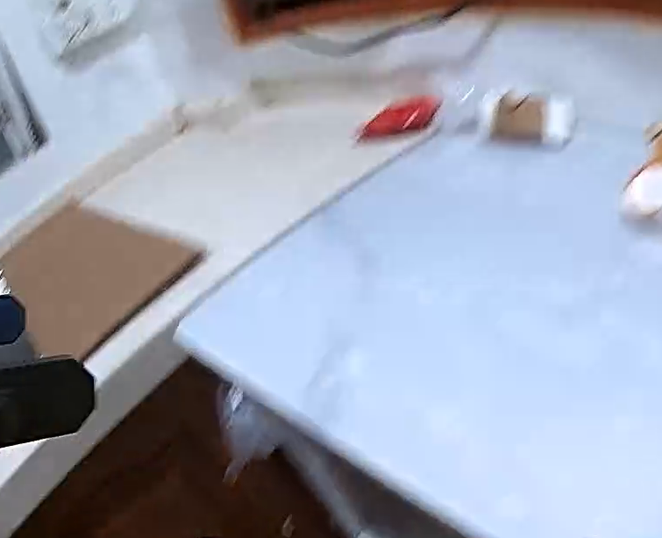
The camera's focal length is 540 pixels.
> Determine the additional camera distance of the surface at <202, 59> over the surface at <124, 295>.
418mm.
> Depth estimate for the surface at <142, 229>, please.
620mm.
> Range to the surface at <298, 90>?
851mm.
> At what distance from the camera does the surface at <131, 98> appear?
983mm.
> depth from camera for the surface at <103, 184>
913mm.
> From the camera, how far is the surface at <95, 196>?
855mm.
